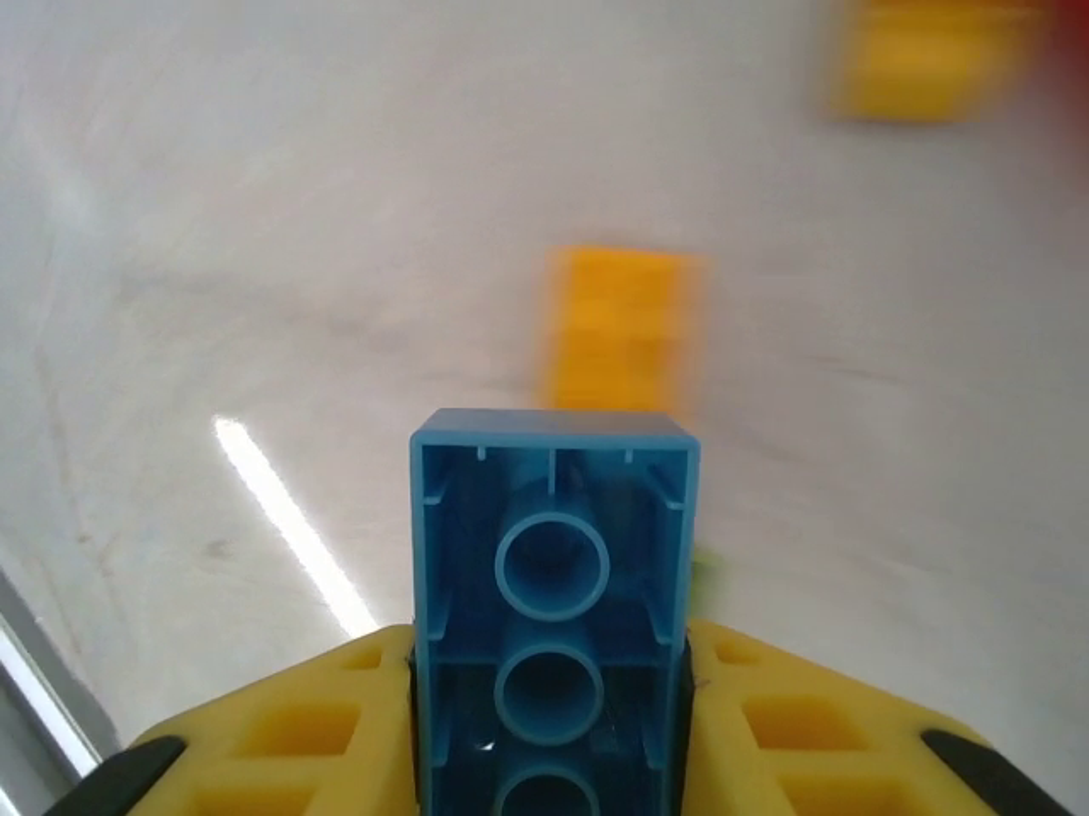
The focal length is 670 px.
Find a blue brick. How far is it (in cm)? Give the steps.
Position in the image: (553, 517)
Endpoints: (416, 612), (684, 612)
Size in pixels = 684 - 416 = 268 px
True size ≈ 3.0 cm
Depth = focal length × true size / size in pixels = 670 × 3.0 / 268 = 7.5 cm
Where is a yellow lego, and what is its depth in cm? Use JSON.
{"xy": [928, 60], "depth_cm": 15.3}
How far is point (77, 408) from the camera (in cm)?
17.9
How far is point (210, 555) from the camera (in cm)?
18.0
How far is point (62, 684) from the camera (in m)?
0.184
